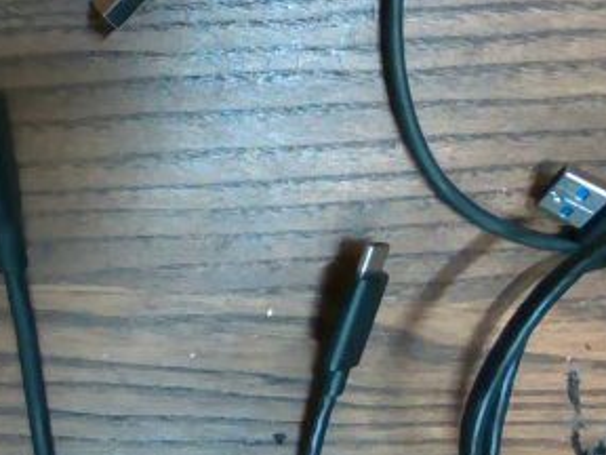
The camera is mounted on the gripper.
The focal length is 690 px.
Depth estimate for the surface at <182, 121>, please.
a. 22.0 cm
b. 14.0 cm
b
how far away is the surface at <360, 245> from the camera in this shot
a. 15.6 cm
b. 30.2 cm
a
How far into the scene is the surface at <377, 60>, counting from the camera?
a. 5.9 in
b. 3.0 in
a
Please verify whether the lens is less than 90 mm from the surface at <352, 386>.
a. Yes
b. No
b
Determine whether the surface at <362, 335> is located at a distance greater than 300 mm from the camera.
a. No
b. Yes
a
